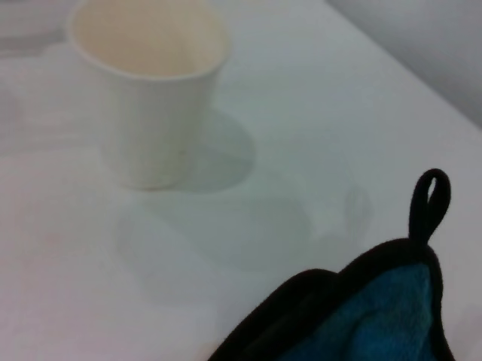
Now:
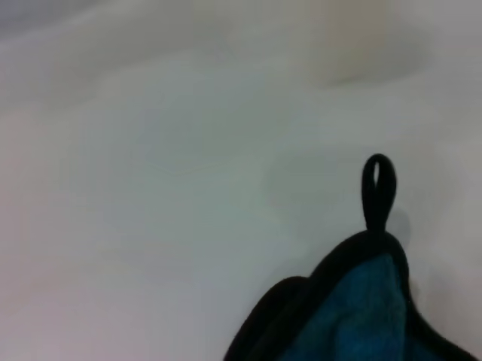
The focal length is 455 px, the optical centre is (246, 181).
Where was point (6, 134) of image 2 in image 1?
out of view
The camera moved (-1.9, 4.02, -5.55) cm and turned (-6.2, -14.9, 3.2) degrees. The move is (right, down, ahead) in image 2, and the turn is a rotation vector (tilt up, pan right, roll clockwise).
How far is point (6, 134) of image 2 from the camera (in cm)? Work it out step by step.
Match in image 1: out of view, so can't triangulate
Estimated depth ≈ 26.6 cm
